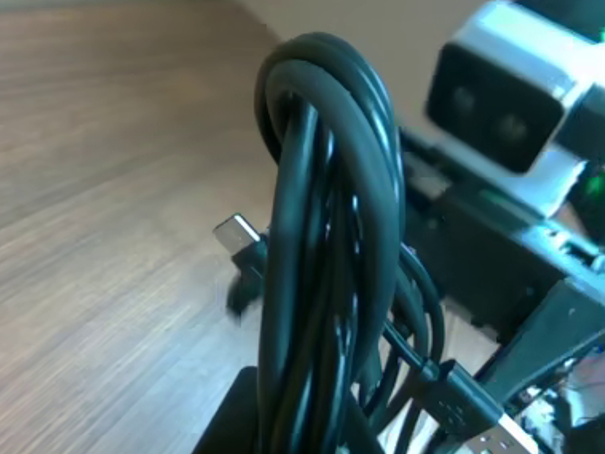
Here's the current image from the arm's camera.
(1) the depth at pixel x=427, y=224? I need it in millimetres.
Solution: about 200mm
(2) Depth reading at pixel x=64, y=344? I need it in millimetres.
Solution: about 371mm
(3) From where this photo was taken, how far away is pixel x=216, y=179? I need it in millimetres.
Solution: about 594mm
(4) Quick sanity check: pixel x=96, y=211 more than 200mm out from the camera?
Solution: yes
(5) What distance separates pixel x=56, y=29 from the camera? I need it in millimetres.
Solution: about 585mm
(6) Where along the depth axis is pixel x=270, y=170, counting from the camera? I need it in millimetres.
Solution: about 673mm
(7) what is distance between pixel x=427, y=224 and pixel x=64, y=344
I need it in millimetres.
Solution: about 291mm
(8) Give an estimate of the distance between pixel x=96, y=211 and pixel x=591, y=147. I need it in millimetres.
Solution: about 409mm
